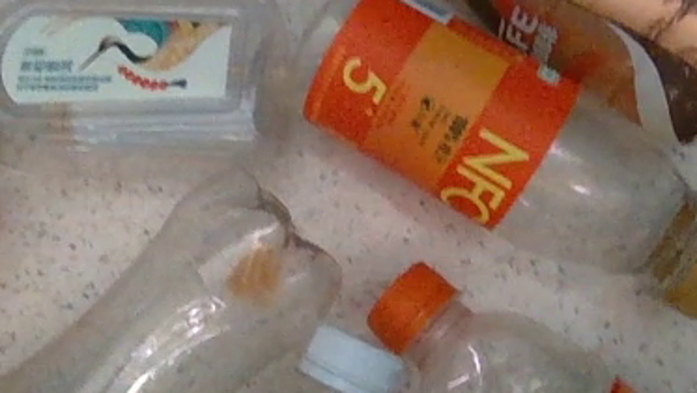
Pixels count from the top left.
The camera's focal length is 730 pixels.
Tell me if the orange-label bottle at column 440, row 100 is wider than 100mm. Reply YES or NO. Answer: NO
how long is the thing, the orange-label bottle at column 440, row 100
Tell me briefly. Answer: It measures roughly 75mm.
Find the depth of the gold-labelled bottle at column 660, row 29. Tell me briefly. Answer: It's 227mm away.
